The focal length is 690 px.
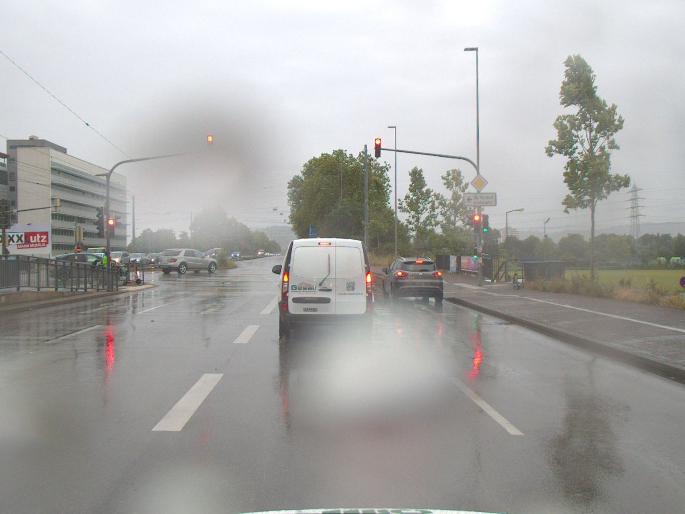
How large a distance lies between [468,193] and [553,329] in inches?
730

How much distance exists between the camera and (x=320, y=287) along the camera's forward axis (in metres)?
12.3

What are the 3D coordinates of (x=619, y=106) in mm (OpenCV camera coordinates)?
(10613, -5495, 26489)

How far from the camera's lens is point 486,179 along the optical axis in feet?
105

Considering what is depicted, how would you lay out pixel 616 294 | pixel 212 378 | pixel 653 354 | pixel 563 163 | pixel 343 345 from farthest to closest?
pixel 563 163 > pixel 616 294 > pixel 343 345 > pixel 653 354 > pixel 212 378

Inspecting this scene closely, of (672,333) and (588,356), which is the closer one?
(588,356)

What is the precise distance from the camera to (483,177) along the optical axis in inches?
1270

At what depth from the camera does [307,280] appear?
12.2m

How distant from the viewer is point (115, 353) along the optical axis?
418 inches

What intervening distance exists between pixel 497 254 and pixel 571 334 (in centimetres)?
1947

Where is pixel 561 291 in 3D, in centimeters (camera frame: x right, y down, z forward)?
(790, 118, 2489)

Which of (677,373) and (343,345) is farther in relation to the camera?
(343,345)

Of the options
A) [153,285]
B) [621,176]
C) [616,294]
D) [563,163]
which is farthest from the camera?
[153,285]

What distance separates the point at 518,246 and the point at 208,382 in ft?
83.7

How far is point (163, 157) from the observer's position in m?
31.7

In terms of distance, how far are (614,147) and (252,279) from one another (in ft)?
62.9

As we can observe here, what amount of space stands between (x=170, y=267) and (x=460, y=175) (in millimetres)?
21538

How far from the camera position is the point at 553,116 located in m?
31.0

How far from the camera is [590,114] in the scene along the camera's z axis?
25478 millimetres

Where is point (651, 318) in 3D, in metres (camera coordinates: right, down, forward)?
(6.56, 1.24, 14.68)

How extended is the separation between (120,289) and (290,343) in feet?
64.5

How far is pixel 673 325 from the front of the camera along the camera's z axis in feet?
43.3

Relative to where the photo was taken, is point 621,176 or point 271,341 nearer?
point 271,341
